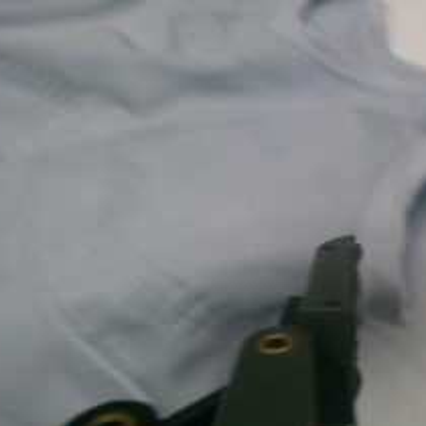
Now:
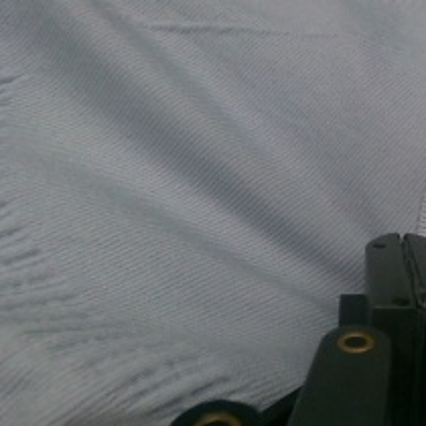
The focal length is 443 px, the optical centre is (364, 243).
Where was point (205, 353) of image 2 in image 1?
hidden
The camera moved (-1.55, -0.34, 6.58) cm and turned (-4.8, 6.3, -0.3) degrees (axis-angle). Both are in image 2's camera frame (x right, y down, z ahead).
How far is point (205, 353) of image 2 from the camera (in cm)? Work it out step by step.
Same point in image 1: hidden, so can't triangulate
Depth ≈ 9.0 cm
